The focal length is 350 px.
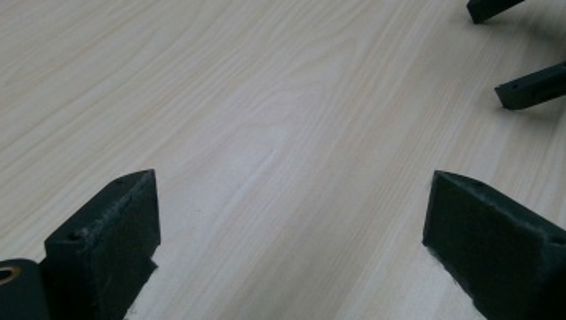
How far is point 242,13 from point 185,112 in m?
0.117

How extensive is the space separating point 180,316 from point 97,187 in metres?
0.094

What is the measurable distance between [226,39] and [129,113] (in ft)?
0.334

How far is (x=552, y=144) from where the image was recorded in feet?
0.805

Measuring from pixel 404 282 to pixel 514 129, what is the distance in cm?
14.4

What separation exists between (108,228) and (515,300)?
84 millimetres

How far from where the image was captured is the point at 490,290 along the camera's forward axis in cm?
7.8

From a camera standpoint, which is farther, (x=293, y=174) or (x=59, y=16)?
(x=59, y=16)

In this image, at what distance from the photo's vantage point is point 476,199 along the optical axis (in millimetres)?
82

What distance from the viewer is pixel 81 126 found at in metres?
0.226

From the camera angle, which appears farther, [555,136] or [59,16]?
[59,16]

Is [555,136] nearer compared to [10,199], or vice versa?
[10,199]

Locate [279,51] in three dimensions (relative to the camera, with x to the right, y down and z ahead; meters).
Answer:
(-0.004, -0.086, 0.277)

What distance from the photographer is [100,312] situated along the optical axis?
0.211ft

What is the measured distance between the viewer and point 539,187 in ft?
0.742

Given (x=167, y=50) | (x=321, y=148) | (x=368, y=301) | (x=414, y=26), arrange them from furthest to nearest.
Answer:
(x=414, y=26) → (x=167, y=50) → (x=321, y=148) → (x=368, y=301)

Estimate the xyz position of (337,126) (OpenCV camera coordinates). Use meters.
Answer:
(0.037, -0.023, 0.241)

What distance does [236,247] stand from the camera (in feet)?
0.626

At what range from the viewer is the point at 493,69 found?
0.927 ft

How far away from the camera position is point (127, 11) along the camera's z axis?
293 mm

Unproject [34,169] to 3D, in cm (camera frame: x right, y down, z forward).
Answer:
(-15.7, 0.6, 20.7)

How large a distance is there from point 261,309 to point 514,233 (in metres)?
0.133

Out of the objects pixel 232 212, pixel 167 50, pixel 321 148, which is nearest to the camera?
pixel 232 212
